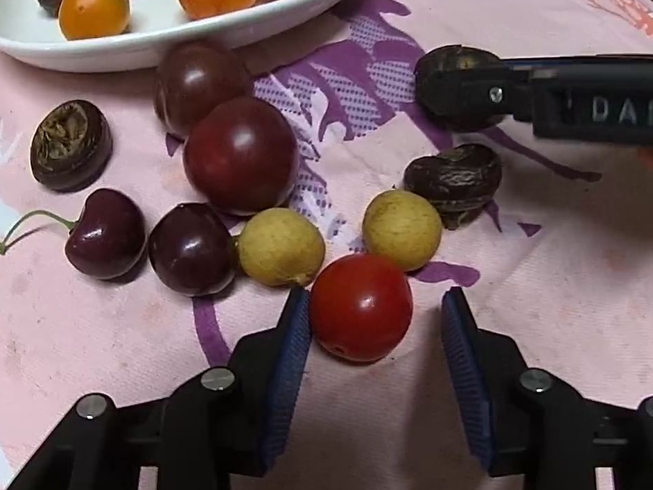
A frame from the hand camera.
I need the small round red tomato near (x=360, y=309) at the dark wrinkled fruit near (x=71, y=147). Do I move it left or right in the picture?
left
answer left or right: which way must the white plate near (x=144, y=50) move to be horizontally centred in the image?
right
Is the width of the small round red tomato near (x=360, y=309) shorter than 1.1 centimetres? Yes or no?
no
